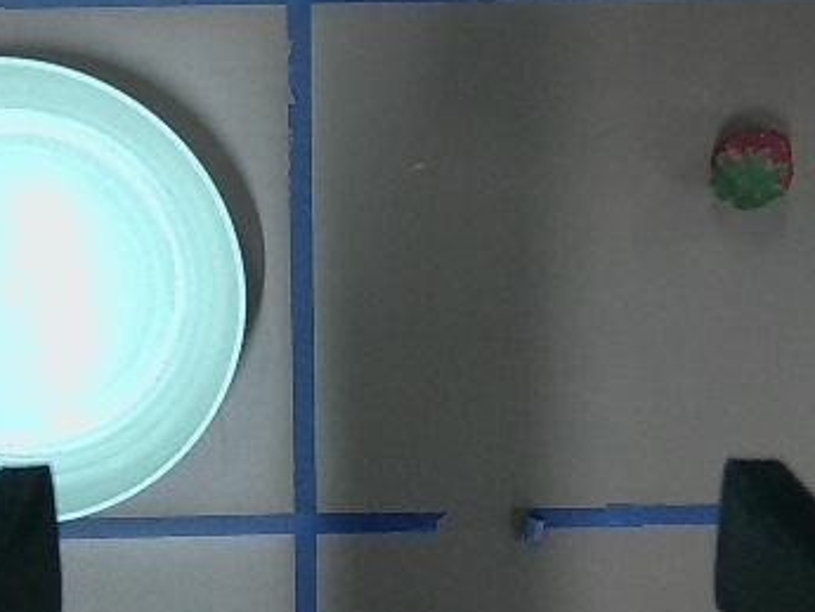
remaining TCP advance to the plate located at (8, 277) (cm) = 30.5
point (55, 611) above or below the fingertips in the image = below
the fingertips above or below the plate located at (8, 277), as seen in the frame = below
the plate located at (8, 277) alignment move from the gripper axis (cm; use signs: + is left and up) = [14.6, -4.7]
